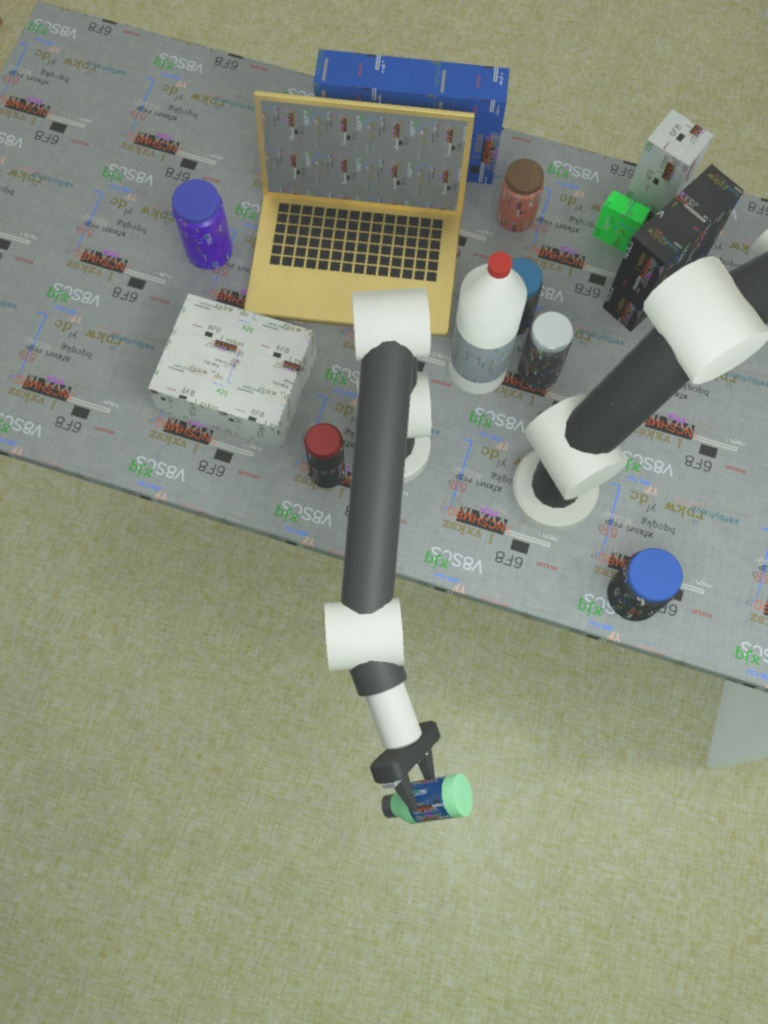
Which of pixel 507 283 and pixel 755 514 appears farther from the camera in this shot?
pixel 755 514

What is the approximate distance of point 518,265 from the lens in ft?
5.042

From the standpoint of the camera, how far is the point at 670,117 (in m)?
1.546

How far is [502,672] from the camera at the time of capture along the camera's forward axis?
227.1 cm

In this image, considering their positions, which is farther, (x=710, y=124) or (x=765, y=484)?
(x=710, y=124)

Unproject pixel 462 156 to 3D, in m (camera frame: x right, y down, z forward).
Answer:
(0.117, -0.532, 1.594)

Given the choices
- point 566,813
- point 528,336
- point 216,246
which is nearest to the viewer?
point 528,336

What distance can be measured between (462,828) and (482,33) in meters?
1.980

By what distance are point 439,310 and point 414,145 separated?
9.67 inches

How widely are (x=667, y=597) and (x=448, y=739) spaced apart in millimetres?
938

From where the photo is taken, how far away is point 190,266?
5.517 ft

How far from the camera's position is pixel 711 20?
2.782 meters

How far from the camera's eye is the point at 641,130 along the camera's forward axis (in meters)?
2.679

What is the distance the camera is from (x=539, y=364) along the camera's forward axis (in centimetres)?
153.8

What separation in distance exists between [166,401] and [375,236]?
430 mm

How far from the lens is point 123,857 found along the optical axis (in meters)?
2.154

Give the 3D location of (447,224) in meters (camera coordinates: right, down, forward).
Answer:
(0.101, -0.457, 1.694)
